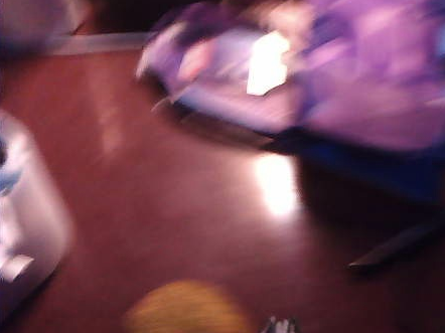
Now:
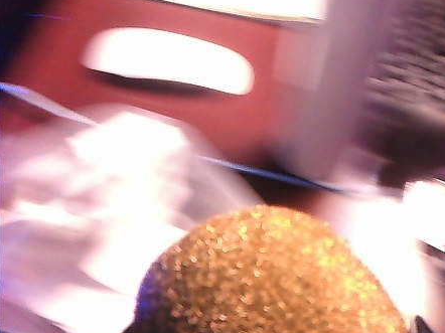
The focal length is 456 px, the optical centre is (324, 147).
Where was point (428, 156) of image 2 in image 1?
out of view
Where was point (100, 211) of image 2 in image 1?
out of view
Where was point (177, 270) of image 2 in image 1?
moved
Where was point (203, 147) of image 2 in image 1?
out of view
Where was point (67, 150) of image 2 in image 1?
out of view
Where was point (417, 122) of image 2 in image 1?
out of view
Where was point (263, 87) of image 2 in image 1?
out of view
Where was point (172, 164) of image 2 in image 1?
out of view
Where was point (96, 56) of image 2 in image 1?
out of view
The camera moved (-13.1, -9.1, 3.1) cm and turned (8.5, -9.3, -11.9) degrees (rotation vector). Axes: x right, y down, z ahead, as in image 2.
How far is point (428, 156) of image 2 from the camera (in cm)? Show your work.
In image 1: out of view, so can't triangulate
Estimated depth ≈ 38.0 cm
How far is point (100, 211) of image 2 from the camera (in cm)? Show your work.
In image 1: out of view, so can't triangulate
Estimated depth ≈ 31.1 cm
